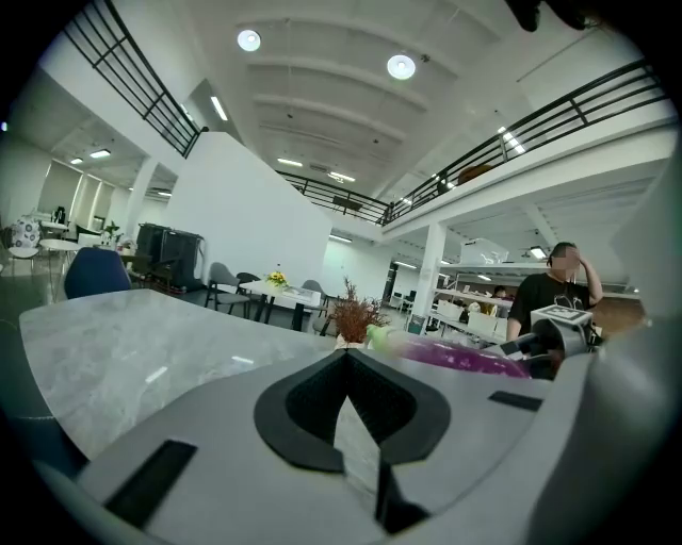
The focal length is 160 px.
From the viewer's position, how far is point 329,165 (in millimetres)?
7010

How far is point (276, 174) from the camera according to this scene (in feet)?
9.975

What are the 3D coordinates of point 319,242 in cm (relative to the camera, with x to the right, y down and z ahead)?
(-48.8, -60.5, 329.8)

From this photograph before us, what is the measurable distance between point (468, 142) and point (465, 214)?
4.178 metres

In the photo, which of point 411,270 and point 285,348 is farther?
point 411,270

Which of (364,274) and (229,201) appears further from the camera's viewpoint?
(364,274)

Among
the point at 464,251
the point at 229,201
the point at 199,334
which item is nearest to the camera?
the point at 199,334

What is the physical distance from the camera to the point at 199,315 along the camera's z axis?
0.534 meters

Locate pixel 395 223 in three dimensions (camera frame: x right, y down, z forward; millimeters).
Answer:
(1486, -1351, 4287)

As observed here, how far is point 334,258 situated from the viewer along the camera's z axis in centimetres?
597.6

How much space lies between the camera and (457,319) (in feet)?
6.997

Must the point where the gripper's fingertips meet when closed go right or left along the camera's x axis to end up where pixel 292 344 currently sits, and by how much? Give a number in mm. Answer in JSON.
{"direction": "left", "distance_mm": 203}

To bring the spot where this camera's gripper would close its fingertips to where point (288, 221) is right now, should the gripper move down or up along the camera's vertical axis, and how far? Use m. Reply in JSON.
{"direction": "up", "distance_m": 1.066}

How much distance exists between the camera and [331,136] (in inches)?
209.98

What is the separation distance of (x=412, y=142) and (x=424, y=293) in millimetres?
5235

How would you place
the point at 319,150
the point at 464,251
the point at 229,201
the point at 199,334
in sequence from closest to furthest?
the point at 199,334, the point at 464,251, the point at 229,201, the point at 319,150

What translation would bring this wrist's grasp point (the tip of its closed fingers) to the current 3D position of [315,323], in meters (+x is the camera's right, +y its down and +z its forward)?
(-0.314, 0.544, 1.679)

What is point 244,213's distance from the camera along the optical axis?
293.6cm

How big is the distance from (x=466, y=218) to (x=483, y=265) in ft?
3.228

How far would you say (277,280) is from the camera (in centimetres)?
140.1

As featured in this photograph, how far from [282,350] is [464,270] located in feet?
9.672

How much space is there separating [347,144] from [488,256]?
6.543 meters

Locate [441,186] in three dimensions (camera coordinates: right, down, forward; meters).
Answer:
(2.359, -2.018, 3.239)

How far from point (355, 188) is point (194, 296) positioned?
27.750ft

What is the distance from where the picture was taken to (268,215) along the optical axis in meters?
3.041

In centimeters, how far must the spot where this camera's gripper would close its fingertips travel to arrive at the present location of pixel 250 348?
51.7

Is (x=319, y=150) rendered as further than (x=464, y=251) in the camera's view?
Yes
